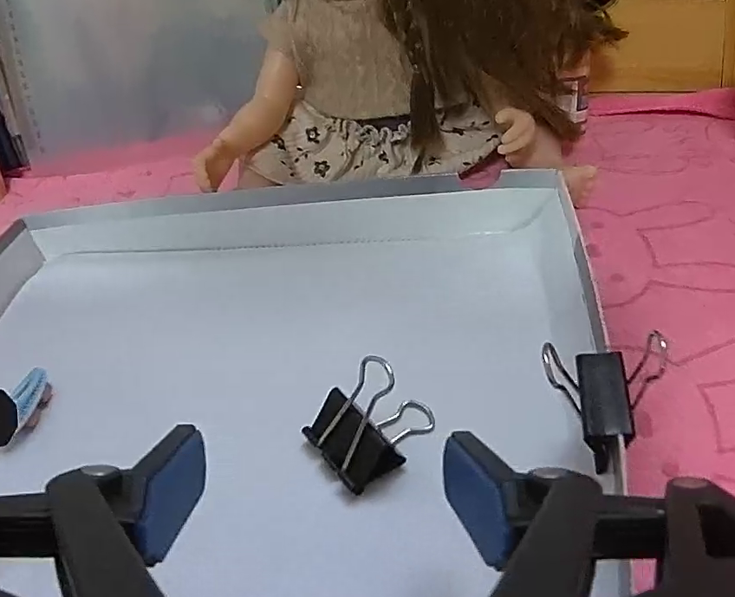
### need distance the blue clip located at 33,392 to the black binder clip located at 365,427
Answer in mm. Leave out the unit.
149

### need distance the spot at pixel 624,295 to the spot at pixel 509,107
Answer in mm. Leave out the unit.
103

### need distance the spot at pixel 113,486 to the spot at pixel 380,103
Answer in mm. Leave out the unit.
289

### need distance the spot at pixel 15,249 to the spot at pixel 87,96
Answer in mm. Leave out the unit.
169

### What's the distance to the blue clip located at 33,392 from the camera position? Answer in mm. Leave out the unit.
251

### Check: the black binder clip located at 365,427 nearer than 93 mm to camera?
no

